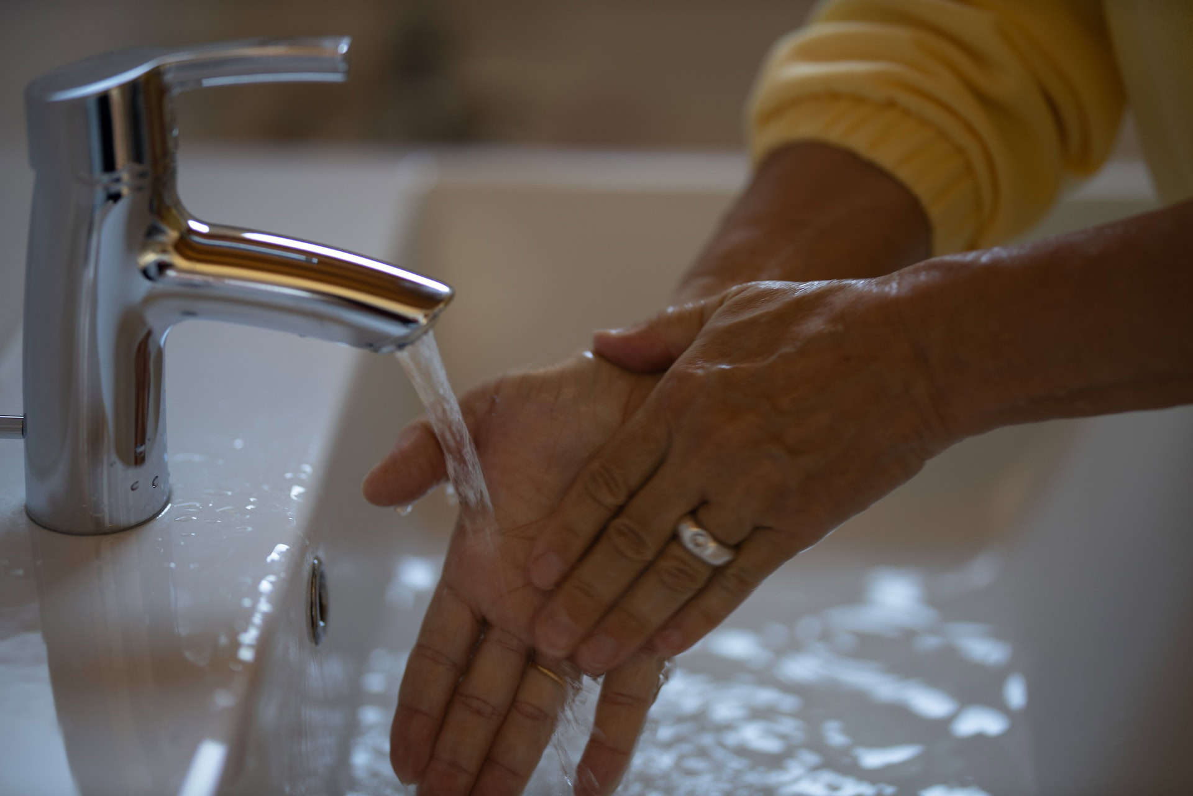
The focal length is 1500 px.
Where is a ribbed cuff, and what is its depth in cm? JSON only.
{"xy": [889, 154], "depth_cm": 66.4}
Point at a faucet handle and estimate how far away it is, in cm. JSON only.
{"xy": [142, 91], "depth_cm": 43.4}
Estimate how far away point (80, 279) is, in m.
0.452
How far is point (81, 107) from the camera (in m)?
0.425
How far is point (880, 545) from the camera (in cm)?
75.2
